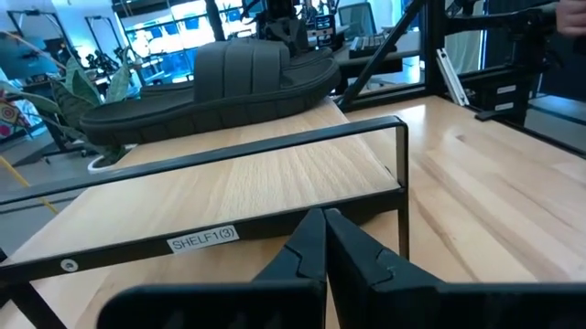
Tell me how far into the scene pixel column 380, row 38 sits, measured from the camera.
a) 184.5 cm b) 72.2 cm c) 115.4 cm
c
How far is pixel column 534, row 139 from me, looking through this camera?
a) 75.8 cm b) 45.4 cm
b
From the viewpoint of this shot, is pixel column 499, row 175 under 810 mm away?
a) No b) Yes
b
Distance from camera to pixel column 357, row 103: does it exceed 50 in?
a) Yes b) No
b
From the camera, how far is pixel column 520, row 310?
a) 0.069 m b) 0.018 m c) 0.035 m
c
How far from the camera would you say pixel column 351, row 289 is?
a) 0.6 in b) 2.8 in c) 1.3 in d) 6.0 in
b
